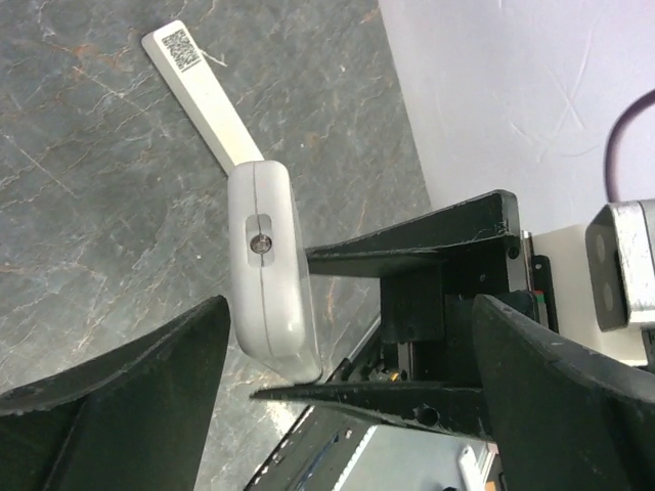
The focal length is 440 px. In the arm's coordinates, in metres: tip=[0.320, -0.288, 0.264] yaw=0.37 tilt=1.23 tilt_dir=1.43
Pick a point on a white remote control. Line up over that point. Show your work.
White remote control: pixel (273, 316)
Where the gripper would land: (50, 293)
Error right in the image ≈ -0.032 m, ignoring height (the point only appears right of the landing spot because of the viewpoint)
Error up in the image ≈ -0.003 m
Image right, in the arm's axes = (cos(yaw), sin(yaw)) = (cos(0.37), sin(0.37)) = (0.932, 0.362)
Image up, in the arm's axes = (-sin(yaw), cos(yaw)) = (-0.362, 0.932)
Move = error right · image right + error up · image up = -0.032 · (0.932, 0.362) + (-0.003) · (-0.362, 0.932) = (-0.029, -0.014) m
Target = tip + move = (0.320, -0.288) + (-0.029, -0.014) = (0.291, -0.302) m
Length of the move = √((-0.029)² + (-0.014)²) = 0.032 m
Already lined up (within 0.02 m)? 0.032 ≥ 0.02, so no
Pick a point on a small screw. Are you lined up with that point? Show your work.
Small screw: pixel (262, 242)
Where the gripper would land: (50, 293)
Error right in the image ≈ -0.034 m, ignoring height (the point only appears right of the landing spot because of the viewpoint)
Error up in the image ≈ 0.018 m
Image right, in the arm's axes = (cos(yaw), sin(yaw)) = (cos(0.37), sin(0.37)) = (0.932, 0.362)
Image up, in the arm's axes = (-sin(yaw), cos(yaw)) = (-0.362, 0.932)
Move = error right · image right + error up · image up = -0.034 · (0.932, 0.362) + 0.018 · (-0.362, 0.932) = (-0.038, 0.004) m
Target = tip + move = (0.320, -0.288) + (-0.038, 0.004) = (0.282, -0.284) m
Length of the move = √((-0.038)² + 0.004²) = 0.038 m
Lined up (within 0.02 m)? 0.038 ≥ 0.02, so no
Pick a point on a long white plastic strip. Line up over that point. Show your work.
Long white plastic strip: pixel (171, 48)
Where the gripper would land: (50, 293)
Error right in the image ≈ 0.069 m
Error up in the image ≈ 0.196 m
Image right, in the arm's axes = (cos(yaw), sin(yaw)) = (cos(0.37), sin(0.37)) = (0.932, 0.362)
Image up, in the arm's axes = (-sin(yaw), cos(yaw)) = (-0.362, 0.932)
Move = error right · image right + error up · image up = 0.069 · (0.932, 0.362) + 0.196 · (-0.362, 0.932) = (-0.007, 0.208) m
Target = tip + move = (0.320, -0.288) + (-0.007, 0.208) = (0.313, -0.080) m
Length of the move = √((-0.007)² + 0.208²) = 0.208 m
Already lined up (within 0.02 m)? 0.208 ≥ 0.02, so no
